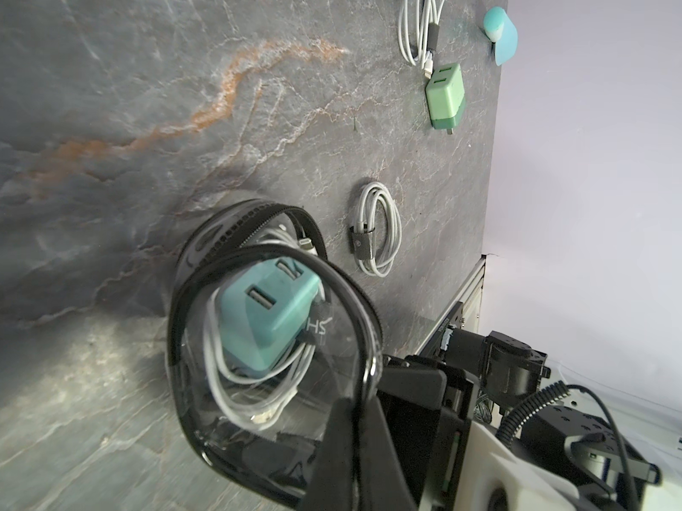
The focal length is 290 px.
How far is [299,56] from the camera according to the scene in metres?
0.158

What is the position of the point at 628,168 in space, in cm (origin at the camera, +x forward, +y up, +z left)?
(51.3, 15.0, -52.9)

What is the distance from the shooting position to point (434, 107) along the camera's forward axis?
294 mm

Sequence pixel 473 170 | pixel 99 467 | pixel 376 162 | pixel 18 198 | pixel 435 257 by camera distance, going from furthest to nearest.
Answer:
pixel 473 170 > pixel 435 257 > pixel 376 162 > pixel 99 467 > pixel 18 198

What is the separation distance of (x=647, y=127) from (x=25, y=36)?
75.9cm

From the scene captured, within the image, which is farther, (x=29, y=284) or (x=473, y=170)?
(x=473, y=170)

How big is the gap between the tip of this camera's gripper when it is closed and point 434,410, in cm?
7.9

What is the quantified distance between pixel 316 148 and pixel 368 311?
0.120 meters

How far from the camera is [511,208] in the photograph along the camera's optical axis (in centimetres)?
62.6

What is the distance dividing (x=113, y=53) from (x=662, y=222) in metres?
0.783

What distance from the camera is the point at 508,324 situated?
73.9cm

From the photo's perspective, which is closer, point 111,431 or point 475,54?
point 111,431

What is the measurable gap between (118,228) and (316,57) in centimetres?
13.5

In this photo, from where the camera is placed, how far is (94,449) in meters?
0.112

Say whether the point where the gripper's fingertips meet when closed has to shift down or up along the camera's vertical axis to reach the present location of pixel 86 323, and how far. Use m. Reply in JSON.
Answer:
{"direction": "up", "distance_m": 0.027}

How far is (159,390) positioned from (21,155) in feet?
0.305

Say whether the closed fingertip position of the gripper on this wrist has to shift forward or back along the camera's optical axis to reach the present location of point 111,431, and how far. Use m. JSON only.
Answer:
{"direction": "forward", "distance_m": 0.019}

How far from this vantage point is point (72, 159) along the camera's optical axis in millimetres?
94

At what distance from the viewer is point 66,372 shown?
0.332 ft

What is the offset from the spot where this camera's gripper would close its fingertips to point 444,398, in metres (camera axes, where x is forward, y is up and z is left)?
(0.062, -0.025, -0.055)

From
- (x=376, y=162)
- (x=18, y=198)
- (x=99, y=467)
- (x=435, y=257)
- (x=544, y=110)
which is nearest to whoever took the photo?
(x=18, y=198)

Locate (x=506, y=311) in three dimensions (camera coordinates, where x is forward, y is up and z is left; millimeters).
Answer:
(723, -134, -420)

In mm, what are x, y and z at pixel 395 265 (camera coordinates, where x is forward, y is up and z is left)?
(296, -10, -57)

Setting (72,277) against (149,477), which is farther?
(149,477)

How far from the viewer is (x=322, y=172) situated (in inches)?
7.37

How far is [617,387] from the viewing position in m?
0.641

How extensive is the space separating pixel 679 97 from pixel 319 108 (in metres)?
0.658
